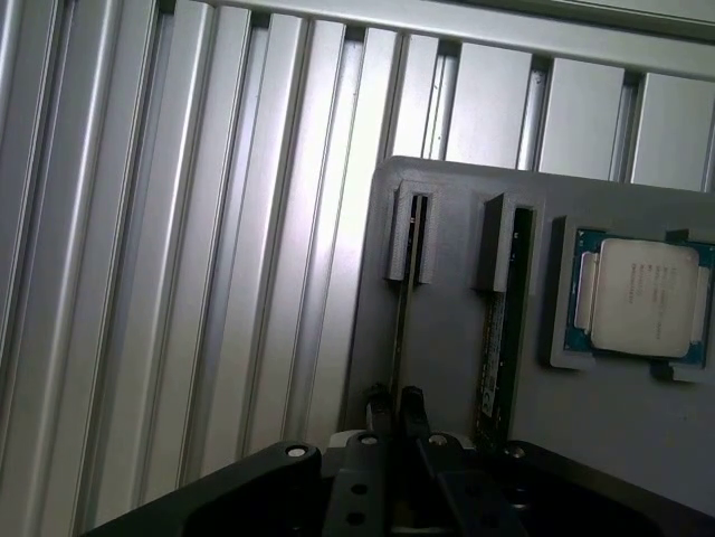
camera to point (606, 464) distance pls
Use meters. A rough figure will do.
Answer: 0.17
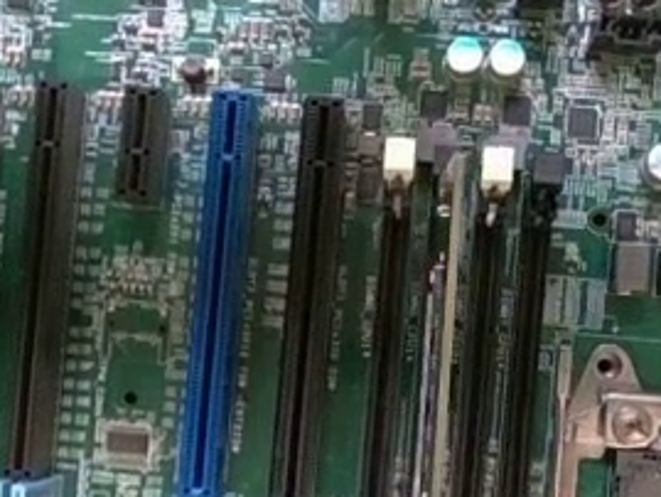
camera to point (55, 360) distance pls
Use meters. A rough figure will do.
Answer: 0.22
